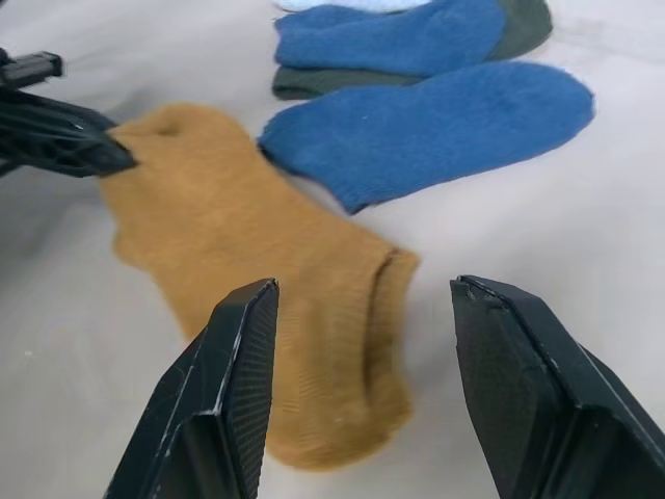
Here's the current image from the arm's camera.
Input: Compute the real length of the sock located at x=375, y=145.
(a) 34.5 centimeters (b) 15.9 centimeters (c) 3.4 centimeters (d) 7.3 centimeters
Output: (b) 15.9 centimeters
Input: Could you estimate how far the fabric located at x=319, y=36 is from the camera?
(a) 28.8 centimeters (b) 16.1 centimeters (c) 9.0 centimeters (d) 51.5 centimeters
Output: (a) 28.8 centimeters
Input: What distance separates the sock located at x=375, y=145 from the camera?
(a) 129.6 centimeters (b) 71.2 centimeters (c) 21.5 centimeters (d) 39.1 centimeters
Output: (c) 21.5 centimeters
